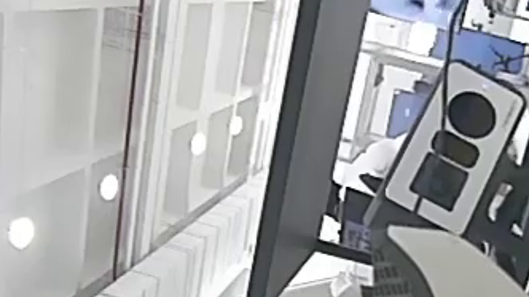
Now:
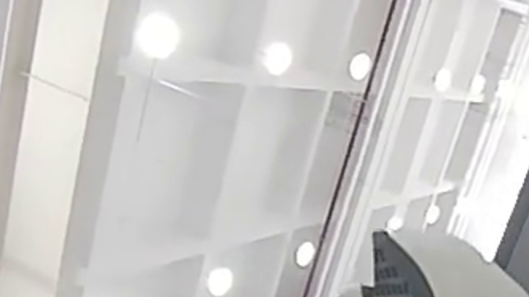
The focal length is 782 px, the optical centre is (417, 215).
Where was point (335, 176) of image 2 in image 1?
[125, 99]
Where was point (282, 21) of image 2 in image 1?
out of view
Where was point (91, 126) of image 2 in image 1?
out of view
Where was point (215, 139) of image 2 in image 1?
out of view
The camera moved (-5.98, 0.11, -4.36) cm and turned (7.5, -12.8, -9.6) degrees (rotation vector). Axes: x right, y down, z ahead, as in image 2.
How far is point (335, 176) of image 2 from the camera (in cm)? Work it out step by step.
Match in image 1: (125, 99)
Lens distortion: small
Corrected for the turn = (125, 99) rotated by (-7.5, 12.8, 9.6) degrees = (327, 176)
Disparity in x = 327 - 335 = -8 px, too small to triangulate
Depth by eye ≈ 512.3 cm
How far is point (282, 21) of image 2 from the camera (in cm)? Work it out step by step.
Match in image 1: out of view, so can't triangulate
Depth by eye ≈ 414.1 cm
